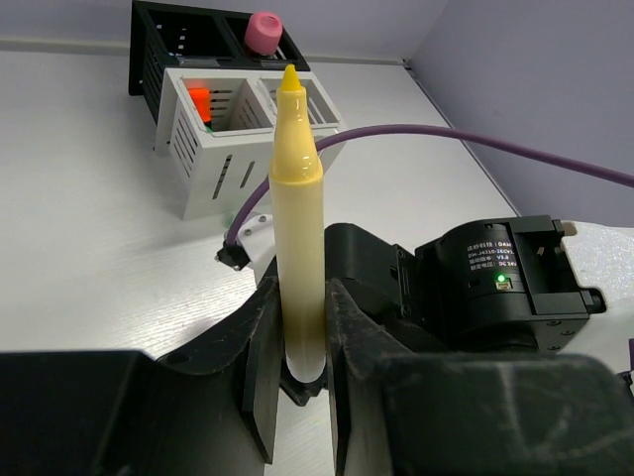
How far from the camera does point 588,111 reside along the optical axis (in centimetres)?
69.0

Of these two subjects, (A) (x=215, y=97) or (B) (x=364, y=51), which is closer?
(A) (x=215, y=97)

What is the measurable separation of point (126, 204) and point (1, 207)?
11.2 cm

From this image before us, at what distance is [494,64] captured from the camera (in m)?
0.80

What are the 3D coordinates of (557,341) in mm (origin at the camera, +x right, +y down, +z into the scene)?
(126, 52, 204)

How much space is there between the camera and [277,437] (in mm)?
86

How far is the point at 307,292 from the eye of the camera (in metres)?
0.12

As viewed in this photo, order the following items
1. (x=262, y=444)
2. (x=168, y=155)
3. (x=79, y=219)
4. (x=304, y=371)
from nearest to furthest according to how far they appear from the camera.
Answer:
(x=304, y=371)
(x=262, y=444)
(x=79, y=219)
(x=168, y=155)

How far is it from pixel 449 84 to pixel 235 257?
0.79 metres

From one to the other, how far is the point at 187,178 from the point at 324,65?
451 millimetres

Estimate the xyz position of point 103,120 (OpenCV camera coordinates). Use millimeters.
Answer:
(-272, -154, 482)

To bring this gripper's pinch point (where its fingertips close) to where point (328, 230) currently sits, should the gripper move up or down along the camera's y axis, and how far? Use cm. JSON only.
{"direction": "up", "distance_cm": 2.3}

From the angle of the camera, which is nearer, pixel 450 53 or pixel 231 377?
pixel 231 377

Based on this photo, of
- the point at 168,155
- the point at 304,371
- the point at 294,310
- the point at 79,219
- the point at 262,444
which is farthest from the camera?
the point at 168,155

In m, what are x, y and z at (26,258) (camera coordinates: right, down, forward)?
(-0.281, 0.014, 0.367)

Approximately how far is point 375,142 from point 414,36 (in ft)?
1.21

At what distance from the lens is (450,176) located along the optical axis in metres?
0.74

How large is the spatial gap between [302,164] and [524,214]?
2.794ft

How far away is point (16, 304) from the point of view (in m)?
0.34

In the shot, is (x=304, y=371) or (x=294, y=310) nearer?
(x=304, y=371)

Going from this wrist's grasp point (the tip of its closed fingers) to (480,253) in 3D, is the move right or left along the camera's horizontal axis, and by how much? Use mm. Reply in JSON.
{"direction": "right", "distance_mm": 95}

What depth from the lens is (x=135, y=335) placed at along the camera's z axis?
37.2 cm

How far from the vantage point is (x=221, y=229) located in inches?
18.61

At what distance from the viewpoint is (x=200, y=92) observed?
40.8 cm

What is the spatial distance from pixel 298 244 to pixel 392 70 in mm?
872

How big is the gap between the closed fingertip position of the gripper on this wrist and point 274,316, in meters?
0.05

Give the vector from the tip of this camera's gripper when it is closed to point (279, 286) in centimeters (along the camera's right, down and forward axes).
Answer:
(-0.7, -0.3, -2.8)
